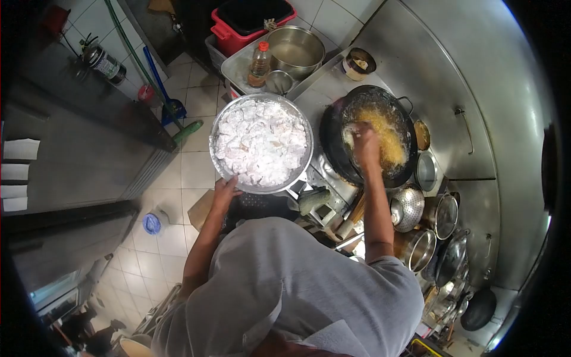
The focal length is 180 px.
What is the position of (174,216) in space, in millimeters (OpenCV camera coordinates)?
(-834, 382, 1272)

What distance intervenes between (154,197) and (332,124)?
1413 mm

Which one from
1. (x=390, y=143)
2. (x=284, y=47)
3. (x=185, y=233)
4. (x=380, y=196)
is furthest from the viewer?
(x=185, y=233)

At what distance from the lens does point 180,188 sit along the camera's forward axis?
130.7 cm

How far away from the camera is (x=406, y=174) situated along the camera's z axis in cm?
68.4

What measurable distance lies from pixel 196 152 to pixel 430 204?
5.608 feet

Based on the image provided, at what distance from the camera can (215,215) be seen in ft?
1.648

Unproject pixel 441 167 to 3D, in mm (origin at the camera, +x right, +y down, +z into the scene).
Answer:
(1123, -15, 878)

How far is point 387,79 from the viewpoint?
0.824 meters

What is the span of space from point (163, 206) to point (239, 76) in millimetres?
1156

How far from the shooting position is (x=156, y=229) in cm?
105.2

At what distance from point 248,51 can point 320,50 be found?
0.376 metres

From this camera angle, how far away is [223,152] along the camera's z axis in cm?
57.6

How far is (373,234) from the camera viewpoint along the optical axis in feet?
1.361

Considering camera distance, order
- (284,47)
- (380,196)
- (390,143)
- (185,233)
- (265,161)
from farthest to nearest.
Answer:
(185,233), (284,47), (390,143), (265,161), (380,196)

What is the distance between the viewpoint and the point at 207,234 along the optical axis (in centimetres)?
45.9

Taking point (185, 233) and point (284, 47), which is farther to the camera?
point (185, 233)

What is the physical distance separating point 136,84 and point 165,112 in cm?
36.7

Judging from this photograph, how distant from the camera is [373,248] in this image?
417 millimetres

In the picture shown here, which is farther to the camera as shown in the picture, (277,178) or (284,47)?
(284,47)

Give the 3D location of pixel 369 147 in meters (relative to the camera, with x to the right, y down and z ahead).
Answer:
(0.233, -0.057, 0.423)

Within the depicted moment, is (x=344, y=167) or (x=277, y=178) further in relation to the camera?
(x=344, y=167)

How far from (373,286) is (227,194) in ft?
1.471
